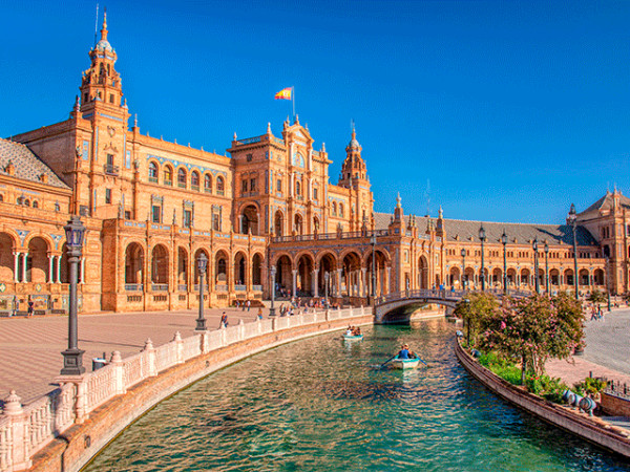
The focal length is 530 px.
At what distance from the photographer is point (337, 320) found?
139 feet

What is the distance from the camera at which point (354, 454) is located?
14.0 m

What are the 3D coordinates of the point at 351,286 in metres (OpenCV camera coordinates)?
(4.31, 6.00, 63.62)

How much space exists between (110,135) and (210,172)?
48.7ft

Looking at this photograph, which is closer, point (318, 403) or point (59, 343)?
point (318, 403)

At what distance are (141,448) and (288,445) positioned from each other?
3826mm

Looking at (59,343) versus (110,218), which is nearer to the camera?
(59,343)

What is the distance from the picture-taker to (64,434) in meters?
10.6

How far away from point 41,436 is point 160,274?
4376 cm

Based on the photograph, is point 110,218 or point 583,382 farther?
point 110,218

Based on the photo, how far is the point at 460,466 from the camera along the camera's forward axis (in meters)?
13.3

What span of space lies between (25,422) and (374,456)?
8585 millimetres

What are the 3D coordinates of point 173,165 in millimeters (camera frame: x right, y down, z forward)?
(-15142, -7656, 57281)

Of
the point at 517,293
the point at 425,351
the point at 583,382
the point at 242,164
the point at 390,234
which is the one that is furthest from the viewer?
the point at 242,164

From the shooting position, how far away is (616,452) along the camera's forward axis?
1296 cm

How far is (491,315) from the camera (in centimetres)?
2125

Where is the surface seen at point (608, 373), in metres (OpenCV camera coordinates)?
(11.09, 5.20, 20.19)

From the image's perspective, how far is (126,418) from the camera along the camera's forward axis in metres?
14.2

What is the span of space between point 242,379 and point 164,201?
36.9 meters

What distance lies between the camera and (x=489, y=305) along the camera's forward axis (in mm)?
27547

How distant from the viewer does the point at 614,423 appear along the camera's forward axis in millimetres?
13898

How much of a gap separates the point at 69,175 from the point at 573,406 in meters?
43.5

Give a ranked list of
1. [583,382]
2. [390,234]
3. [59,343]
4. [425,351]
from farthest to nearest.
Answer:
[390,234], [425,351], [59,343], [583,382]
